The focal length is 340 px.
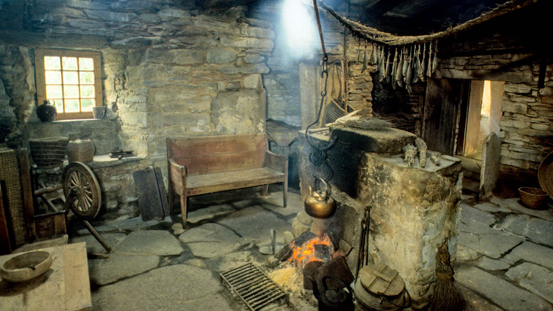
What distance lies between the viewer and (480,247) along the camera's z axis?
155 inches

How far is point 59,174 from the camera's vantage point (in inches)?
178

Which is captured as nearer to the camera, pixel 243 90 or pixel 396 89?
pixel 243 90

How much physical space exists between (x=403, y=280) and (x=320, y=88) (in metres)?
4.12

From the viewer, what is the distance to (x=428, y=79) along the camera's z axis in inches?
285

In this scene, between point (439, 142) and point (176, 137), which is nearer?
point (176, 137)

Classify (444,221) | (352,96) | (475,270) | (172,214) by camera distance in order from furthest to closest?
(352,96)
(172,214)
(475,270)
(444,221)

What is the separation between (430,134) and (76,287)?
737 centimetres

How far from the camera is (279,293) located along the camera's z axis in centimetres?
302

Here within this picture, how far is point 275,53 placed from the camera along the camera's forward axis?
5.99m

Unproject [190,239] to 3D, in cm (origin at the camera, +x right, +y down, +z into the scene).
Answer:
(-105, 102, 417)

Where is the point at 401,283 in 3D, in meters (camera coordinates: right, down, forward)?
(0.98, 1.00, 2.67)

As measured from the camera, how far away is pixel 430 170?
2.66m

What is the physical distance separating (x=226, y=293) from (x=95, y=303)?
1.10m

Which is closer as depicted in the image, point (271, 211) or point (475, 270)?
point (475, 270)

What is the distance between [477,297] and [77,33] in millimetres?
5615

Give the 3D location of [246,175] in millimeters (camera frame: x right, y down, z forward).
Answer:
(-447, 305, 5106)

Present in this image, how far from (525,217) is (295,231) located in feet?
11.3

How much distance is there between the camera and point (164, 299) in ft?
9.77

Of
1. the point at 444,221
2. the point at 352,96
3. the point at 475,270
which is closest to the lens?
the point at 444,221

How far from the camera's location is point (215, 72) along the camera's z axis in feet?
17.9

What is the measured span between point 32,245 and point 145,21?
3.36 m

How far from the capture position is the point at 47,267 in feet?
6.80
